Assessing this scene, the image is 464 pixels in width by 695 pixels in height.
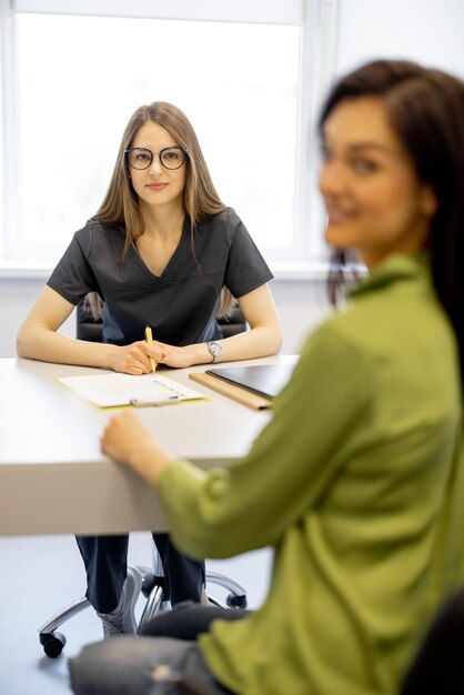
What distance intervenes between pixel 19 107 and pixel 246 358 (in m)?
2.14

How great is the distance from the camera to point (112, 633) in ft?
5.95

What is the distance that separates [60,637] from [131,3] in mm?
2544

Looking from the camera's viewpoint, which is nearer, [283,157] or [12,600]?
[12,600]

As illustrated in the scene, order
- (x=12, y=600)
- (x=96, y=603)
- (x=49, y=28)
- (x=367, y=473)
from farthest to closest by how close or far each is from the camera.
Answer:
1. (x=49, y=28)
2. (x=12, y=600)
3. (x=96, y=603)
4. (x=367, y=473)

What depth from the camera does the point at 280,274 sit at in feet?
11.3

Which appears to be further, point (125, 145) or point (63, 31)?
point (63, 31)

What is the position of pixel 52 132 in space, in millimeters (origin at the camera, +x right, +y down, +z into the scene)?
(-776, -929, 3494)

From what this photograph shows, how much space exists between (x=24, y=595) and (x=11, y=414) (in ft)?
3.56

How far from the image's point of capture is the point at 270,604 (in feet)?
2.59

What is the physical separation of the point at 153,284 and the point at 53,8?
1896 millimetres

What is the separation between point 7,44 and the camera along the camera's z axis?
3398 millimetres

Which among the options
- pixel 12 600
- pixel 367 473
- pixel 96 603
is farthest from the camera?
pixel 12 600

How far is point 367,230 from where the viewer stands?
816 millimetres

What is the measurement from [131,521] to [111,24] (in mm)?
2845

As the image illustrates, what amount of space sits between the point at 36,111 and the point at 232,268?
183cm

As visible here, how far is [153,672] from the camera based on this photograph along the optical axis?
33.8 inches

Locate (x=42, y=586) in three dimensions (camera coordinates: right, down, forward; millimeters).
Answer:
(-529, 668, 2256)

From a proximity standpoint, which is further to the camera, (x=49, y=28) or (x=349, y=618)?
(x=49, y=28)

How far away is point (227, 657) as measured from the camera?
2.63 ft

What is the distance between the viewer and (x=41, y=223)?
11.8 feet

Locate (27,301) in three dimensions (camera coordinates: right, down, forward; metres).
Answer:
(-0.86, -0.19, 3.39)

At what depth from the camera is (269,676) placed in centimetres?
76
